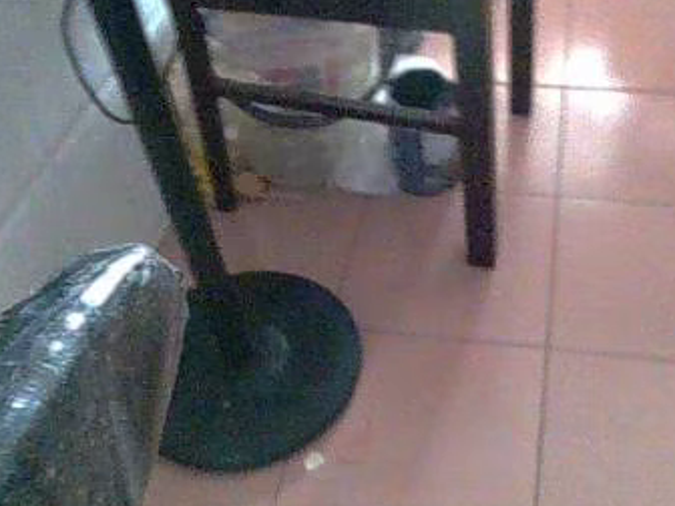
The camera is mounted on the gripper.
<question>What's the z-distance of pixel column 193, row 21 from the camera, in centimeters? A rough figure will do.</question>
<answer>97 cm.</answer>
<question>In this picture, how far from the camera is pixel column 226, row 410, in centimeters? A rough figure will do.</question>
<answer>Its depth is about 94 cm.</answer>
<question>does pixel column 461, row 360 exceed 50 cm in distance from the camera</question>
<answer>Yes</answer>
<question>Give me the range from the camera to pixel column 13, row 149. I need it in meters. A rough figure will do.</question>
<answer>Its depth is about 0.86 m.</answer>
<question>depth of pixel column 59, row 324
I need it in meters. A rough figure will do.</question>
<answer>I'd estimate 0.08 m.</answer>
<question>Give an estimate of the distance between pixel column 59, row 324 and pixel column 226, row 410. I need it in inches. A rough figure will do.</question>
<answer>Approximately 35 in.</answer>
